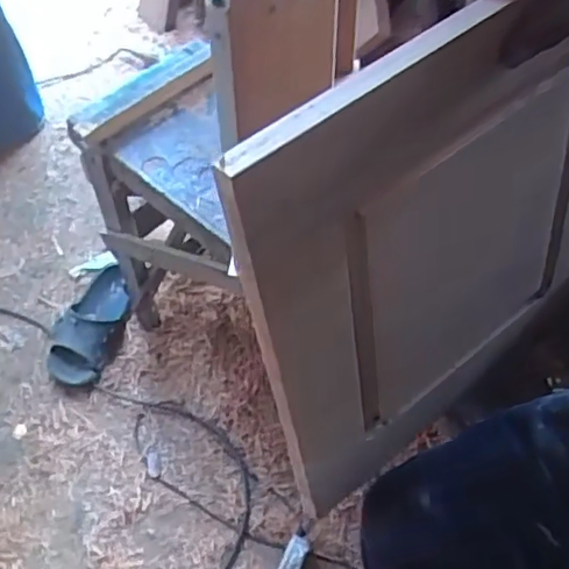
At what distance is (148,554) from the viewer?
1106 mm

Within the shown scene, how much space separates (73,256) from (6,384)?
0.303m

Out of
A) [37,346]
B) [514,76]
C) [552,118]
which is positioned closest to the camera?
[514,76]

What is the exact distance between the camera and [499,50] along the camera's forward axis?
0.435 m

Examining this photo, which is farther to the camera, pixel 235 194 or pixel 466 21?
pixel 466 21

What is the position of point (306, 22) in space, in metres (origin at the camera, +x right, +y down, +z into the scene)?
(0.017, -0.199, 0.535)

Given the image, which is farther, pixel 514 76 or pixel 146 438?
pixel 146 438

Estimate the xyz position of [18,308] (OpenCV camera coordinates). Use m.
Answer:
(-0.530, 0.049, 1.369)

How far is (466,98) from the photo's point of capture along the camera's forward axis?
43.9 centimetres

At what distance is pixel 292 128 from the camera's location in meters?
0.369

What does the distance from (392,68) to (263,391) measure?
2.899 ft

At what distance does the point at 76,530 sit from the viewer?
113.1cm

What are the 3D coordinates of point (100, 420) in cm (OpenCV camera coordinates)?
(-33.3, 24.6, 125.1)

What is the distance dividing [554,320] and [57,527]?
2.756 feet

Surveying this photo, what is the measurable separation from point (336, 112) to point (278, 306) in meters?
0.124

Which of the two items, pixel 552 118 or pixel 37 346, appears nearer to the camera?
pixel 552 118

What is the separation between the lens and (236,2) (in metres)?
0.525

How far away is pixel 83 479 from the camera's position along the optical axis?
1181 mm

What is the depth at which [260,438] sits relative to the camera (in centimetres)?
119.9

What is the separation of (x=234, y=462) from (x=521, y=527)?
0.672m

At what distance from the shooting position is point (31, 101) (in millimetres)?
1680

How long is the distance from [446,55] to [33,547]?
1.033 m

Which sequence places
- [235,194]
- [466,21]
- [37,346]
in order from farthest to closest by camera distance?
[37,346] → [466,21] → [235,194]
